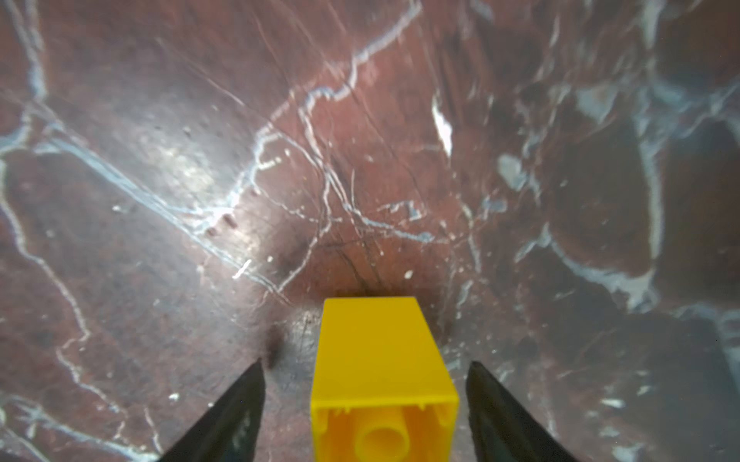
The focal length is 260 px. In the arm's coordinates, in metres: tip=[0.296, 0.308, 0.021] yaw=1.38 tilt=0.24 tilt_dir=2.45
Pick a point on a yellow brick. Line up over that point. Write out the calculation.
Yellow brick: pixel (380, 352)
Spot straight below the gripper: (363, 356)
Error right in the image: about 0.001 m
Error up in the image: about 0.027 m
Image right, in the arm's axes = (cos(yaw), sin(yaw)) = (cos(1.38), sin(1.38)) = (0.190, 0.982)
Image up, in the arm's axes = (-sin(yaw), cos(yaw)) = (-0.982, 0.190)
Move = error right * image right + error up * image up = 0.001 * (0.190, 0.982) + 0.027 * (-0.982, 0.190) = (-0.026, 0.006) m
New position = tip + move = (0.296, 0.308) + (-0.026, 0.006) = (0.270, 0.314) m
Length of the move = sqrt((-0.026)^2 + 0.006^2) = 0.027 m
Lined up already (within 0.02 m)? 0.027 >= 0.02, so no
